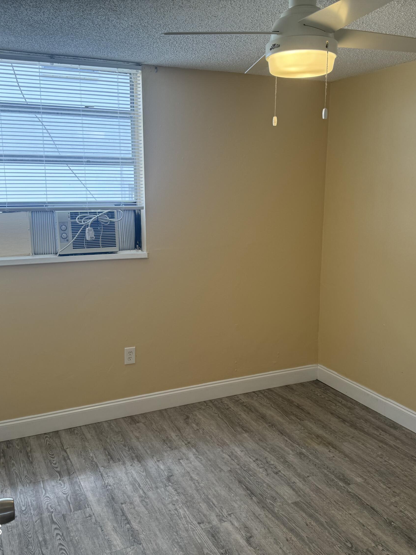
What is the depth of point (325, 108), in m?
1.984
